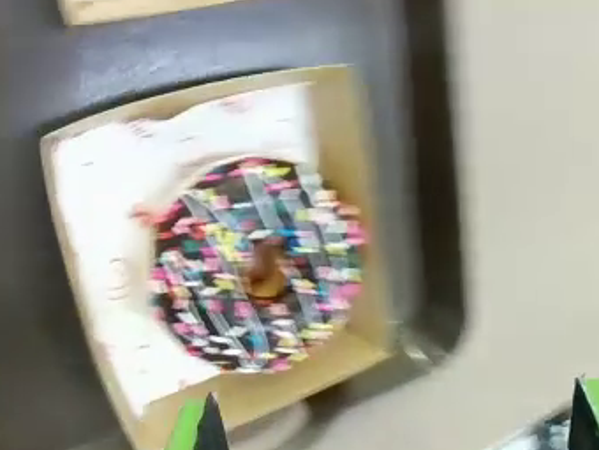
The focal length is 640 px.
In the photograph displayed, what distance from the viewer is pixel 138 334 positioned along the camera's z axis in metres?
0.283

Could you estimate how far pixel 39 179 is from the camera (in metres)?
0.261

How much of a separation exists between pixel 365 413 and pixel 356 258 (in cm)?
12.0

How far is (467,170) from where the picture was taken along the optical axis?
35.3 cm

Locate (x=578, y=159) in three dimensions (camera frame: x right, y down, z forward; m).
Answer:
(0.182, -0.043, 0.389)

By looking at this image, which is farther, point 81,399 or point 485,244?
point 485,244

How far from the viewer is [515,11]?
342 mm

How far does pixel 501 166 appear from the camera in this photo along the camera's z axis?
36.3 centimetres

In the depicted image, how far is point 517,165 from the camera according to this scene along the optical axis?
36.7 centimetres

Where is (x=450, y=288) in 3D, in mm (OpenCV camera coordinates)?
(82, 35, 343)

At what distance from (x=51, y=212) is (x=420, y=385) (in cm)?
23.3

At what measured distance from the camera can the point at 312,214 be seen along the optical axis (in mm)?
275

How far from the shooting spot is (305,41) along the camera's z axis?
29.2cm

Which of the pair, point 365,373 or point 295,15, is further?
point 365,373

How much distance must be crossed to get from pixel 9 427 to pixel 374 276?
0.666ft

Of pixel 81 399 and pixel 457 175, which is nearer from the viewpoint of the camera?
pixel 81 399

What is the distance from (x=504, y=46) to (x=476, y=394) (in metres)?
0.221
